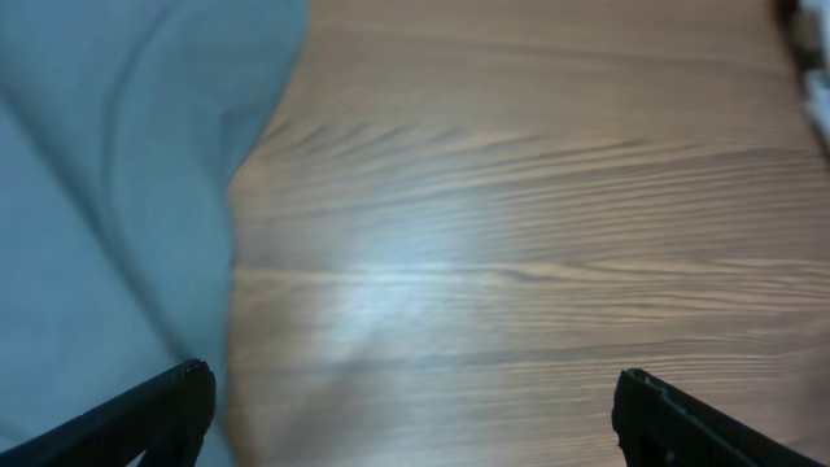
Break down the path from the hand to the grey cloth at (143, 79) into its three gripper-frame parts. Measure in m. Round it.
left: 0.19, then up: 0.04, then forward: 0.24
